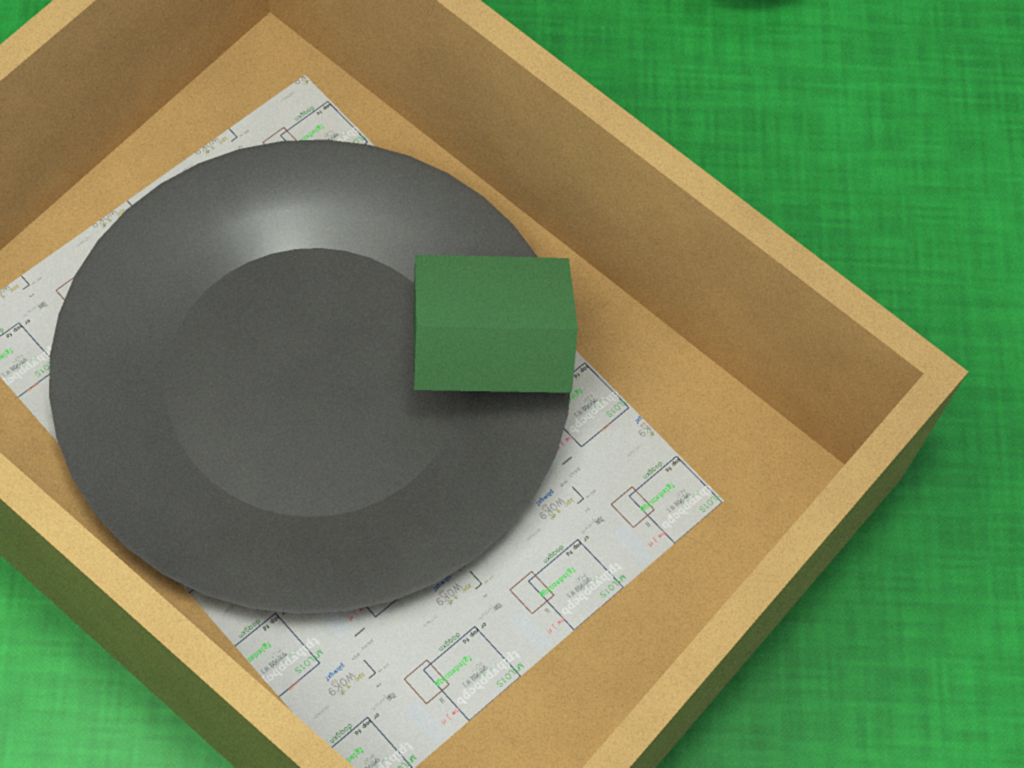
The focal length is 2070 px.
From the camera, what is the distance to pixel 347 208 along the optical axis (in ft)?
3.213

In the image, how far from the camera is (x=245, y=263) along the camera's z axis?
97.2 cm

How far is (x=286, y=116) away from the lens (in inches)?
39.77

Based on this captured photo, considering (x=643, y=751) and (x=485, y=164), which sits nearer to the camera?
(x=643, y=751)

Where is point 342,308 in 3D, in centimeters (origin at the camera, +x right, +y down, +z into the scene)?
(-7.9, -3.5, 96.5)

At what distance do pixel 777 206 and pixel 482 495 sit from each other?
21.7 centimetres

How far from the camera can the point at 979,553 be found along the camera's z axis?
941 mm

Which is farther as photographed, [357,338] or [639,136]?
[357,338]

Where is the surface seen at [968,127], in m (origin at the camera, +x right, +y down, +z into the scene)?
(0.229, -0.128, 1.035)

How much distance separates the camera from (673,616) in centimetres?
91.7

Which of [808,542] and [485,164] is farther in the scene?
[485,164]

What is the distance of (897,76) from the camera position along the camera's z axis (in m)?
1.045

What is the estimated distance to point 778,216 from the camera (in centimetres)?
100.7

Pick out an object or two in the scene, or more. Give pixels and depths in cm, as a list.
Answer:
- plate (289, 382): 94.8 cm

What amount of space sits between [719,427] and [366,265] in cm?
18.2

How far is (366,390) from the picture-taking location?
3.112 ft

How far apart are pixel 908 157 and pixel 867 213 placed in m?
0.040

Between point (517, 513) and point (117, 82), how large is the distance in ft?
0.898
